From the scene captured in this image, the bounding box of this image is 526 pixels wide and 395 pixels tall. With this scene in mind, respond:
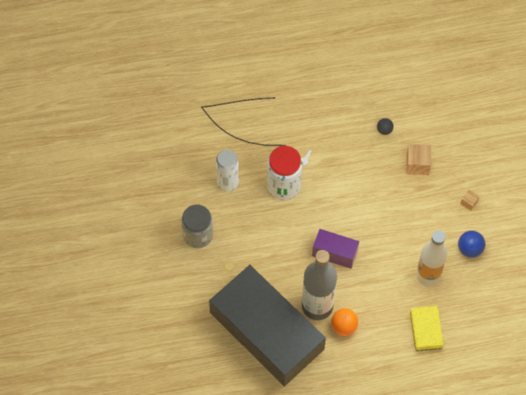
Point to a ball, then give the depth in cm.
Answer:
(385,126), 380.6 cm

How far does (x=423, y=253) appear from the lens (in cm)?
354.5

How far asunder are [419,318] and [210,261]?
20.49 inches

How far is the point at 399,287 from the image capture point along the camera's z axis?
366.6cm

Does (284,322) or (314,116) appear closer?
(284,322)

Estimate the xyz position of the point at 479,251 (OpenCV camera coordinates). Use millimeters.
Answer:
(518, 129, 3654)

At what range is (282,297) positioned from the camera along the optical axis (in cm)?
356.5

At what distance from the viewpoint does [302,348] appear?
351.2 cm

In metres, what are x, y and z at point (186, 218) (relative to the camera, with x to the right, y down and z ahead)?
(-0.180, 0.050, 3.624)

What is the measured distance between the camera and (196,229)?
361.2 centimetres

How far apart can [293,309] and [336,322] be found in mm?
107

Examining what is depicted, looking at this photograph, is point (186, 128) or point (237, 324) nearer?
point (237, 324)

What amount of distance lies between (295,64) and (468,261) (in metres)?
0.685

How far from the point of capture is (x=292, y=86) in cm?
389.8

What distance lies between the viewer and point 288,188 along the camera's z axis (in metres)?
3.700

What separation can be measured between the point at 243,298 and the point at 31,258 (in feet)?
1.765

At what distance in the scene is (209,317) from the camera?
3.632m
